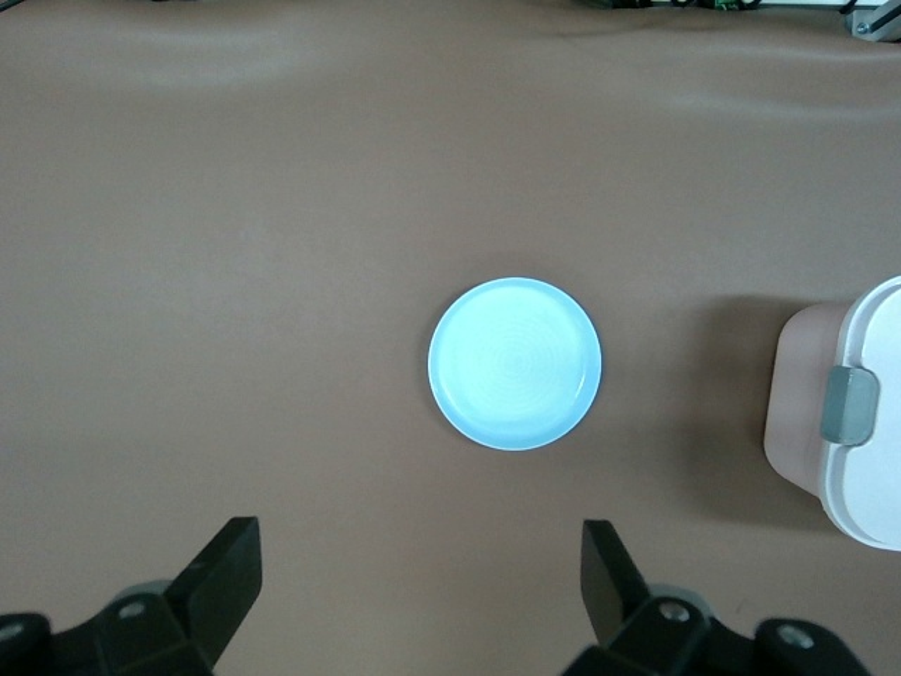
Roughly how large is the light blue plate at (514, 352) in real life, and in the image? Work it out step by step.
Physical size ≈ 18.6 cm
Edge pixels: (428, 364), (600, 364)
Apparent size = 600 - 428 = 172 px
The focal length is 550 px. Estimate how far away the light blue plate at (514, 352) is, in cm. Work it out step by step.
Depth = focal length × physical size / apparent size = 550 × 18.6 / 172 = 59.5 cm
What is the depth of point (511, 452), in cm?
61.0
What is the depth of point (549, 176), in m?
0.598
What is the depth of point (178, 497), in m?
0.607
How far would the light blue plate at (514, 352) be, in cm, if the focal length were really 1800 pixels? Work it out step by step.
Depth = focal length × physical size / apparent size = 1800 × 18.6 / 172 = 194.7 cm
